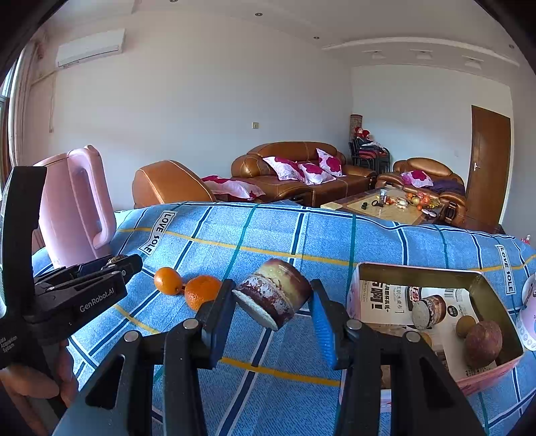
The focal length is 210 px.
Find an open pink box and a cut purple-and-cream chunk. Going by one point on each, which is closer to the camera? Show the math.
Open pink box: pixel (415, 270), depth ≈ 19.6 cm
Cut purple-and-cream chunk: pixel (275, 298), depth ≈ 9.5 cm
Comparison: 9.5 < 19.6
Closer to the camera: cut purple-and-cream chunk
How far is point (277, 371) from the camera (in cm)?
14.6
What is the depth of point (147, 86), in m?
1.46
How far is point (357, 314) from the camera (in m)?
0.15
